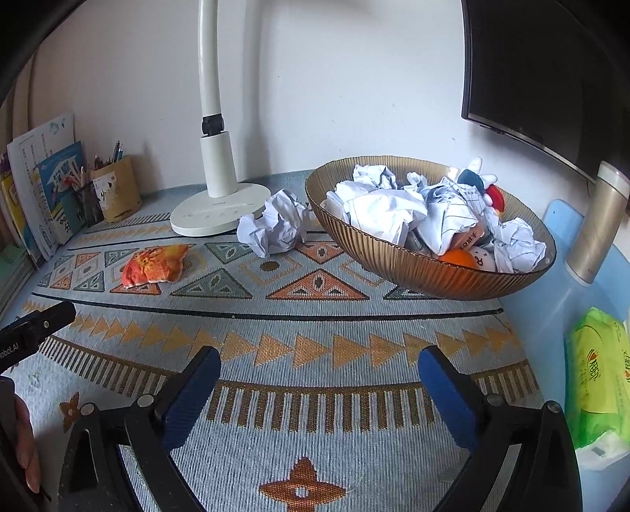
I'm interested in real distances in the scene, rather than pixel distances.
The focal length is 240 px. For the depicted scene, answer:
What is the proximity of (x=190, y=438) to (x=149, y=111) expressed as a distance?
1.699 feet

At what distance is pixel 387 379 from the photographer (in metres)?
0.147

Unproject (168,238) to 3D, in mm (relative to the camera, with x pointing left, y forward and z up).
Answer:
(206, 288, 56)

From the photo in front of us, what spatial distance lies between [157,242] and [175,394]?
0.293 metres

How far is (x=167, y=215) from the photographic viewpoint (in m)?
0.348

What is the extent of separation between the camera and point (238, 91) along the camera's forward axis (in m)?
0.297

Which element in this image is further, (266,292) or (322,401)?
(266,292)

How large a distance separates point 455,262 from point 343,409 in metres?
0.132

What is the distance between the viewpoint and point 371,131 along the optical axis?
1.125ft

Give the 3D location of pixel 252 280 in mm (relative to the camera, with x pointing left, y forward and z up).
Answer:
(61, 222, -2)

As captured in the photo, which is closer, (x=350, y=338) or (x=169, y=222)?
(x=350, y=338)

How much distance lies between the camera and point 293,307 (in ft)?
0.647

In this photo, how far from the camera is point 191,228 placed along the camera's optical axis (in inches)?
10.70

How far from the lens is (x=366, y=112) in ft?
1.054

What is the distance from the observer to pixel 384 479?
0.096 meters

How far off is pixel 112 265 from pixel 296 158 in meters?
0.338

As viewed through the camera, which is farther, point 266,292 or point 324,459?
point 266,292
